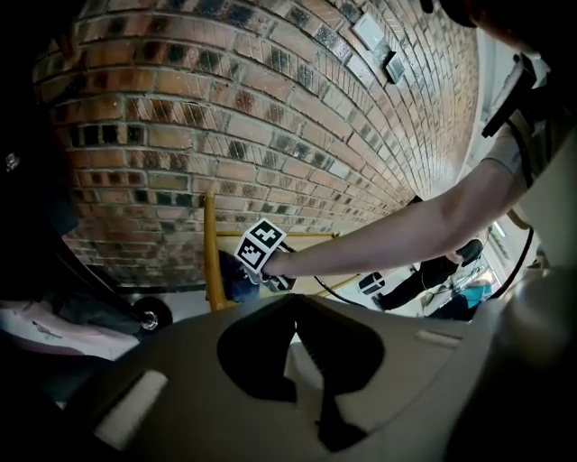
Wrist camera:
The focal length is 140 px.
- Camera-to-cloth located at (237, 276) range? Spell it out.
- thirty-four centimetres
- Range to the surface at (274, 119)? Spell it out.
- twenty-nine centimetres
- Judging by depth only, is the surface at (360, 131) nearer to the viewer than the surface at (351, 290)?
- yes
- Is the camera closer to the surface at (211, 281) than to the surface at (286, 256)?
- yes
